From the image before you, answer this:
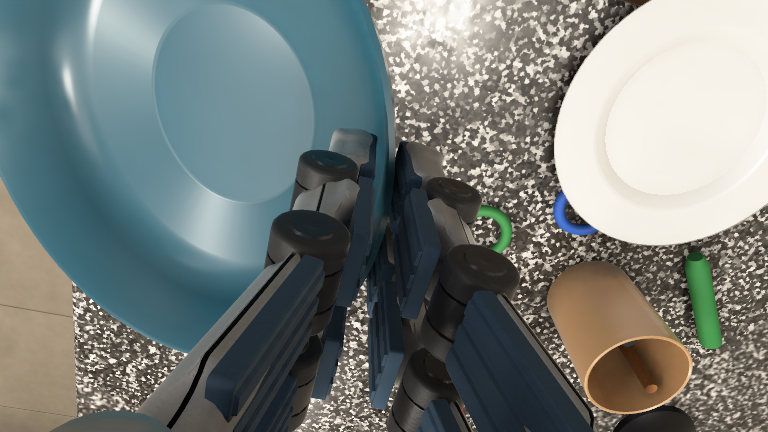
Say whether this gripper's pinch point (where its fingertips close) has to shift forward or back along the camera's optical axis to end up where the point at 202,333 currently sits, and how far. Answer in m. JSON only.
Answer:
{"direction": "forward", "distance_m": 0.056}

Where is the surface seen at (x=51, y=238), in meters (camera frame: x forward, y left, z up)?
(0.216, 0.141, -0.010)

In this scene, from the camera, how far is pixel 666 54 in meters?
0.462

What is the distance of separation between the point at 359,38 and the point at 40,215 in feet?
0.519

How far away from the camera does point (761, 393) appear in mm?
676

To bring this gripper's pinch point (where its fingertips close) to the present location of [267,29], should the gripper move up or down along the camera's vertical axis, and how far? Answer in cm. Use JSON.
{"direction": "up", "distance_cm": 7.4}

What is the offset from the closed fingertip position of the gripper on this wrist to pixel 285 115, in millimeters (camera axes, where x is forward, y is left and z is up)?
(49, 34, 44)

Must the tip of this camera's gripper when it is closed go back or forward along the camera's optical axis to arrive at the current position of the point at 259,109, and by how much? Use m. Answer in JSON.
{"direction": "forward", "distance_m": 0.053}

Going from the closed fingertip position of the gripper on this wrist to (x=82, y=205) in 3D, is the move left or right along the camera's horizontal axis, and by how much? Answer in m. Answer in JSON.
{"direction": "left", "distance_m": 0.130}

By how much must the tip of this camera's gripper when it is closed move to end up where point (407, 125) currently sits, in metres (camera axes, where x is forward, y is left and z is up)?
(0.347, -0.027, 0.093)

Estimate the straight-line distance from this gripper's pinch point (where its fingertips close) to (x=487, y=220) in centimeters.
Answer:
41.4

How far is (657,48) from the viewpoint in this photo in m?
0.453

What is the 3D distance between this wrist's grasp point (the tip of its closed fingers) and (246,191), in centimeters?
9.0

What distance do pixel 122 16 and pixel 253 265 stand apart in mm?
114

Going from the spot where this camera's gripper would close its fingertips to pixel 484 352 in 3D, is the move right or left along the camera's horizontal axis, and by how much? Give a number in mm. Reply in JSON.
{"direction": "right", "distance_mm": 21}

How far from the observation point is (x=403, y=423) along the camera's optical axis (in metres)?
0.112

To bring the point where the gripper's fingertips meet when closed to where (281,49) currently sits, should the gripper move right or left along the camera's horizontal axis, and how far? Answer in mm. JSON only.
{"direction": "left", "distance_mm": 34}

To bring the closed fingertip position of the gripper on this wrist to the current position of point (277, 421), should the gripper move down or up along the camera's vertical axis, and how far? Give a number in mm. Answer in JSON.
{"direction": "down", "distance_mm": 32}

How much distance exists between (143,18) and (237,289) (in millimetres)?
117

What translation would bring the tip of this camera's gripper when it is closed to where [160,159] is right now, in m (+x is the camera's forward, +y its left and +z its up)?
(0.080, 0.096, 0.030)
